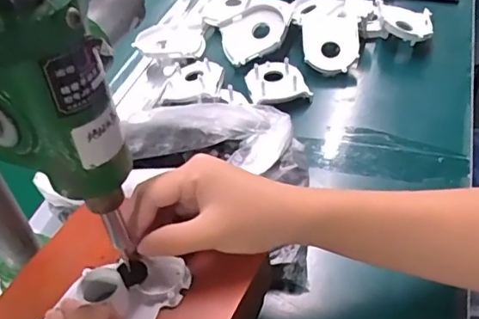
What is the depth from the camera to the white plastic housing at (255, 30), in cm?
65.2
